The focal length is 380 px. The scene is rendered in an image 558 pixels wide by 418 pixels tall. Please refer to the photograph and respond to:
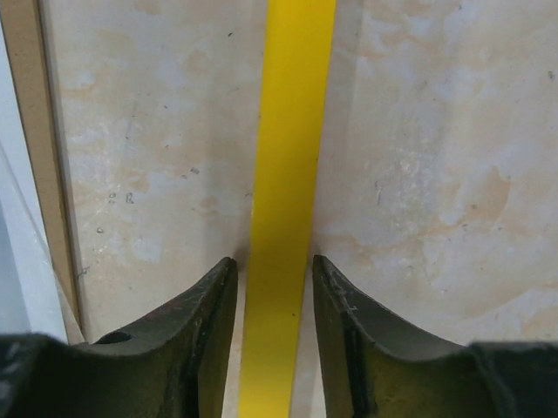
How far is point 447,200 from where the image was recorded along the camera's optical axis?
14.2 centimetres

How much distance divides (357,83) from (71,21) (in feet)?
0.337

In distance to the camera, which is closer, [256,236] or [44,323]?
[256,236]

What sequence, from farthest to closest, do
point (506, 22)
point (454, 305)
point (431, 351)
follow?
point (454, 305)
point (506, 22)
point (431, 351)

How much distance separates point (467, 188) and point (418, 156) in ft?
0.076

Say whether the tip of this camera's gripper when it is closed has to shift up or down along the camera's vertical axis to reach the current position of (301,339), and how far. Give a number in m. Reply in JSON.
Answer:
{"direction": "down", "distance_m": 0.034}

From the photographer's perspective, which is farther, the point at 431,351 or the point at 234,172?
the point at 234,172

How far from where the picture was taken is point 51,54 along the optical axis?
135mm

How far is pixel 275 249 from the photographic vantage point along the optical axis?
0.461ft

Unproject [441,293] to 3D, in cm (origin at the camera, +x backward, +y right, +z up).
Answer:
(-15.1, 6.6, -3.4)

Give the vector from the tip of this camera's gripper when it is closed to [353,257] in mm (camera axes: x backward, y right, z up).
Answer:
(0, 31, 2)

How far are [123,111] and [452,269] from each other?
0.459ft

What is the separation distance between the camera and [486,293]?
150 mm

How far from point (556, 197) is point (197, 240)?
13.9 centimetres

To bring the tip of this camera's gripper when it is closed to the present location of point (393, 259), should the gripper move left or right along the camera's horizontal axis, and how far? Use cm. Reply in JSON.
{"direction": "right", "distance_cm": 4.7}

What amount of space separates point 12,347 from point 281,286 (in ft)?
0.379

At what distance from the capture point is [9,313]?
159mm

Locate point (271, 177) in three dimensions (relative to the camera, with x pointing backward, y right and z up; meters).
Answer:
(-0.134, -0.003, 0.011)

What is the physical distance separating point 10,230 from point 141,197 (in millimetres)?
56

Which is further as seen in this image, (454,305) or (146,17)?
(454,305)

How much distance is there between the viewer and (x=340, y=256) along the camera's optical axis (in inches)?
5.87

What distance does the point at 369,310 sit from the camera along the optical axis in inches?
3.58

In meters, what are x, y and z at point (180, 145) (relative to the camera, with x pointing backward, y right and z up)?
(-0.141, -0.036, 0.024)

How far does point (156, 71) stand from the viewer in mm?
135

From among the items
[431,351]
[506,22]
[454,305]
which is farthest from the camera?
[454,305]

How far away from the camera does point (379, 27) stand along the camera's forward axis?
12.9 cm

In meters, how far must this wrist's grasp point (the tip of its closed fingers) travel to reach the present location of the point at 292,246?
0.013
